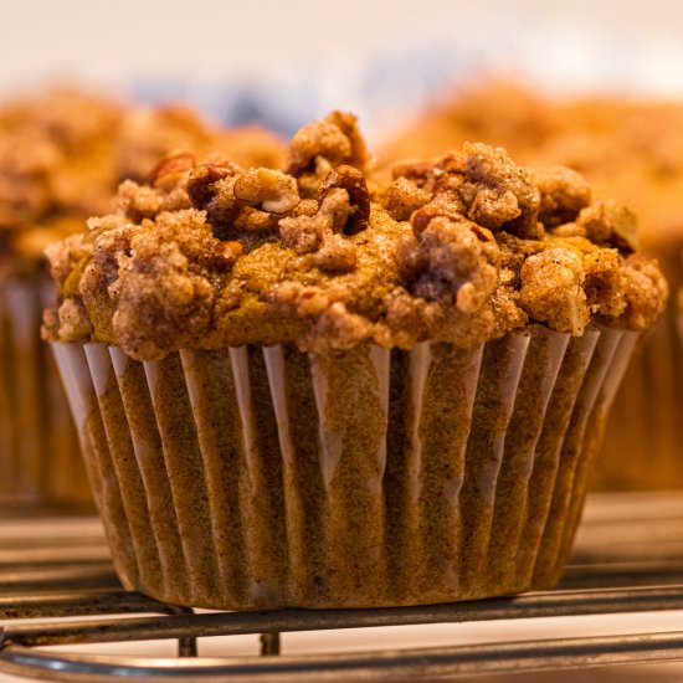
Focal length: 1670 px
**Question:** Based on this photo, what's the distance between the spot at pixel (131, 246) and the pumpkin muffin at (347, 370)? Answer in a sentence.
**Answer:** Taking depth into account, the spot at pixel (131, 246) and the pumpkin muffin at (347, 370) are 2.9 cm apart.

**Question:** Less than 39 cm from the camera: is that where the pumpkin muffin at (347, 370) is? Answer yes or no.
**Answer:** yes

**Question:** Estimate, in the real 3D scene, the distance from the nut piece at (354, 194) to the pleated cupcake liner at (342, 465). Answer in a sentence.
**Answer:** Measured point to point, the nut piece at (354, 194) and the pleated cupcake liner at (342, 465) are 3.2 cm apart.

**Question:** depth from camera for the nut piece at (354, 194)
Answer in a sentence.
**Answer:** The range from the camera to the nut piece at (354, 194) is 19.4 cm.

